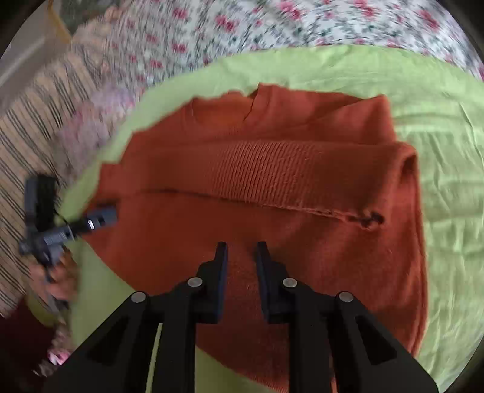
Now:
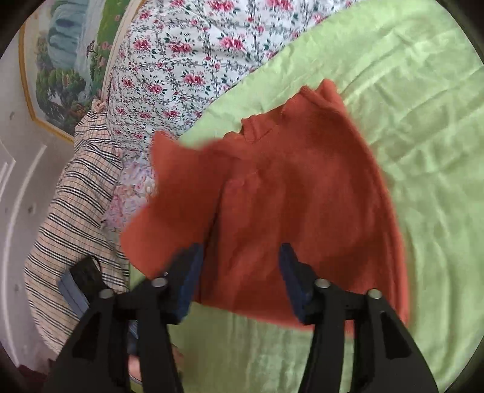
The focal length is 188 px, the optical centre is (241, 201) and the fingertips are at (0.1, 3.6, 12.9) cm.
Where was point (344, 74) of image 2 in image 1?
[401, 104]
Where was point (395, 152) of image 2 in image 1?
[431, 212]
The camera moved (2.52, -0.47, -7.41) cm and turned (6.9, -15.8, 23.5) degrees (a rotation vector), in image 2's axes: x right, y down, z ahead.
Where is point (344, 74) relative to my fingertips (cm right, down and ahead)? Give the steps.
In image 1: (401, 104)
Lens distortion: too large to triangulate
Estimated depth ≈ 18.0 cm
Right of the camera ≈ 13.9 cm
Down from the camera ≈ -17.1 cm
From the fingertips = (right, down, depth) − fingertips = (13.9, -17.1, 18.0) − (0.1, 3.6, 12.9) = (13.8, -20.7, 5.1) cm
Would the fingertips close on that exact spot? no
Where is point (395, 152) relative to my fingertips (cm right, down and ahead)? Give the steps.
In image 1: (431, 212)
Lens distortion: too large to triangulate
Estimated depth ≈ 12.1 cm
Right of the camera ≈ 13.7 cm
Down from the camera ≈ -4.4 cm
From the fingertips = (right, down, depth) − fingertips = (13.7, -4.4, 12.1) − (0.1, 3.6, 12.9) = (13.6, -8.0, -0.8) cm
Would the fingertips close on that exact spot? no
